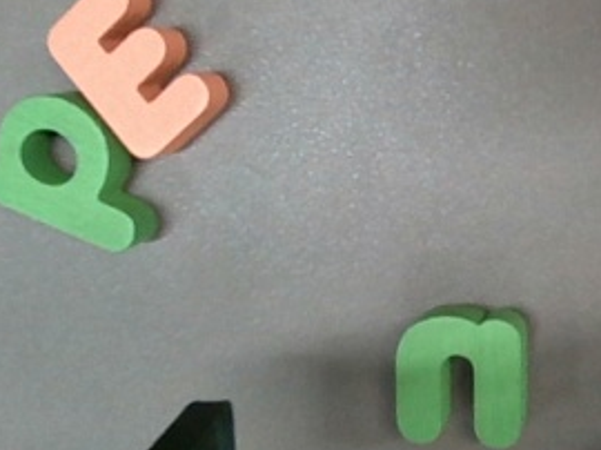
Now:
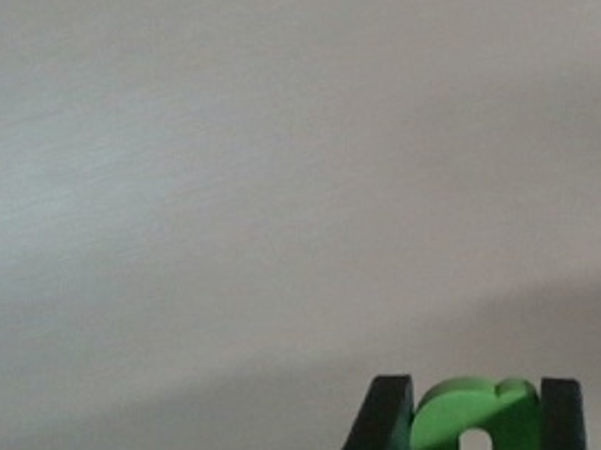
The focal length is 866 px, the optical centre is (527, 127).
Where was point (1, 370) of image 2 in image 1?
out of view
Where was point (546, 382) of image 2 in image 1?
on the gripper
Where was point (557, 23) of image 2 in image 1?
out of view
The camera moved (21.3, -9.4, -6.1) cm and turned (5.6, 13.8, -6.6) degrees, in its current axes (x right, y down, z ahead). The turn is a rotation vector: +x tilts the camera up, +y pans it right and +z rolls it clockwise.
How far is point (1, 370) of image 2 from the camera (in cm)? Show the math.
Same point in image 1: out of view, so can't triangulate
Depth ~ 22.7 cm
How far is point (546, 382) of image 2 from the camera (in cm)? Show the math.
Same point in image 1: it moves with the camera, so can't triangulate
Depth ~ 15.9 cm
